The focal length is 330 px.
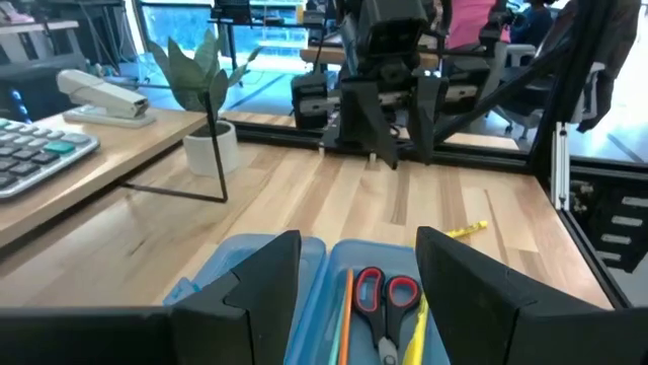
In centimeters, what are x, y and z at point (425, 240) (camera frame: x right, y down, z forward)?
(2.9, 1.6, 9.8)

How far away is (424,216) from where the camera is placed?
1.667 feet

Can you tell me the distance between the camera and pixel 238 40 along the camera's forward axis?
419.7 centimetres

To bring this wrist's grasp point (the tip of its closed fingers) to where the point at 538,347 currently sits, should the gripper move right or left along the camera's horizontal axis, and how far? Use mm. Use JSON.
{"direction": "right", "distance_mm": 25}

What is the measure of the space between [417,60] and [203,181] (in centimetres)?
42.6

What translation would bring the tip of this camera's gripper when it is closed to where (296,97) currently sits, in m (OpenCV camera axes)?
(-0.038, -0.097, 0.182)

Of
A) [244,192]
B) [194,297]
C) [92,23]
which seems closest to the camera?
[194,297]

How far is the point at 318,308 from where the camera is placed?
1.099 feet

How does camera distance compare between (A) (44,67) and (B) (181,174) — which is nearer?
(B) (181,174)

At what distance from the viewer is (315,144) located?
0.70 m

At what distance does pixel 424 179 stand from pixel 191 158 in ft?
1.40

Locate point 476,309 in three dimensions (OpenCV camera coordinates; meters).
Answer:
(0.033, 0.027, 0.071)

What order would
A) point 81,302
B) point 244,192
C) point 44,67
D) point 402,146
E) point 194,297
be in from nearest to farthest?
point 194,297
point 81,302
point 244,192
point 402,146
point 44,67

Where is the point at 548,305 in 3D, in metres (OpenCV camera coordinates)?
(0.040, 0.021, 0.058)

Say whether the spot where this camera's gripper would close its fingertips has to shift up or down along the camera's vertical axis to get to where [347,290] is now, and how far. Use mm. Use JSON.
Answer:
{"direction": "down", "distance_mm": 97}

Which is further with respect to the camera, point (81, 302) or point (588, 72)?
point (588, 72)

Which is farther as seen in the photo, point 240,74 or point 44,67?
point 44,67

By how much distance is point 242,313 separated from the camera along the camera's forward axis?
0.184ft

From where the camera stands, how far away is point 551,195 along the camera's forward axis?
0.55m

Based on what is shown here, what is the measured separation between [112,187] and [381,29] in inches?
20.90

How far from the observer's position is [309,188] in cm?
57.6

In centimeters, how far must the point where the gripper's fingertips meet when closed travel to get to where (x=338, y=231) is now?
36.7

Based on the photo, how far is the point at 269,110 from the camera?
3214 millimetres

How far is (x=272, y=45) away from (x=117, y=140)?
4.09 metres

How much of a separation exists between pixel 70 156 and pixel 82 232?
0.20m

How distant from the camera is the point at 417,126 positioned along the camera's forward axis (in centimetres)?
29.7

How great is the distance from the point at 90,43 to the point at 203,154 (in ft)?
13.19
